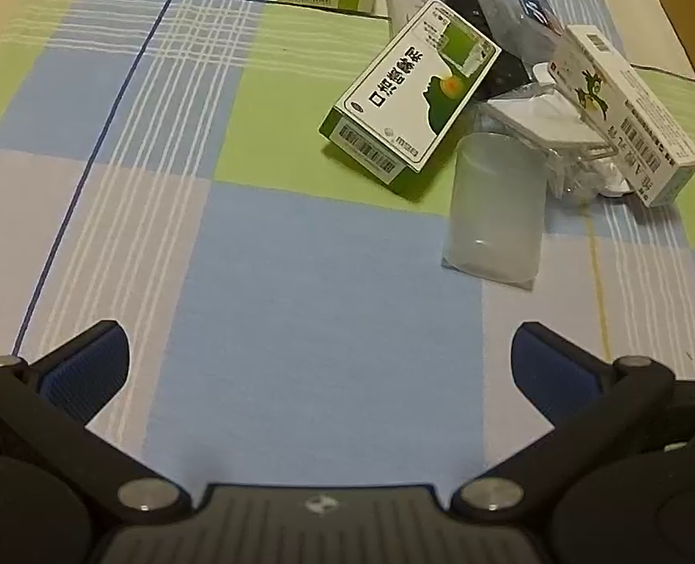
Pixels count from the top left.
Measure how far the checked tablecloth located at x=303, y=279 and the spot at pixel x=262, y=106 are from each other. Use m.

0.120

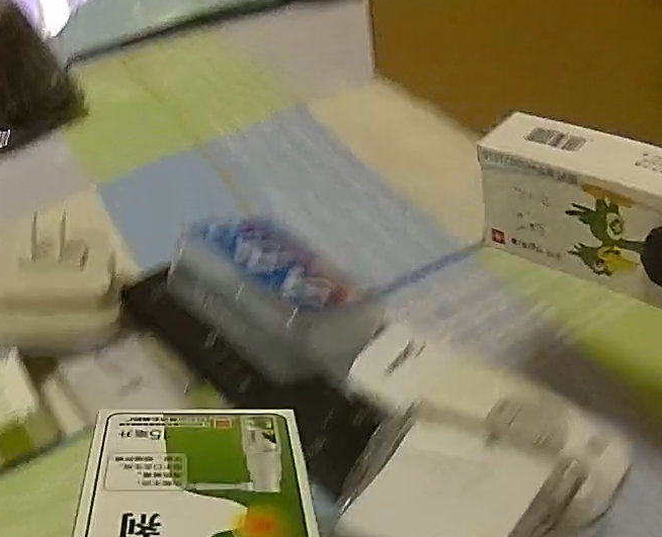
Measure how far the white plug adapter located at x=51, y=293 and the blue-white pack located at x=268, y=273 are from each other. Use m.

0.092

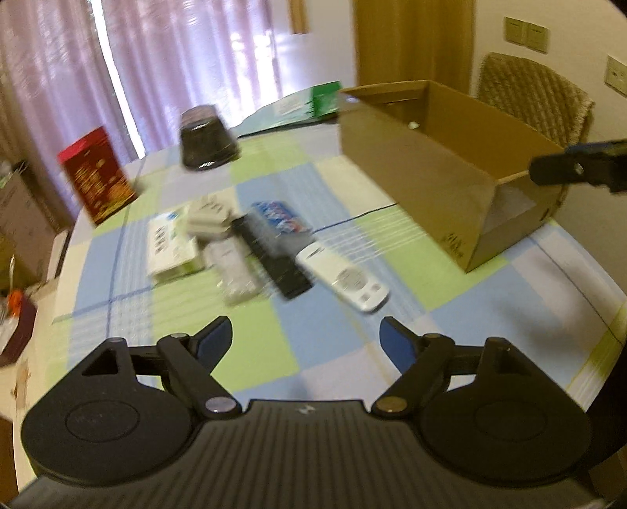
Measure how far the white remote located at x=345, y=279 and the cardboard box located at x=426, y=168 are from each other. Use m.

0.161

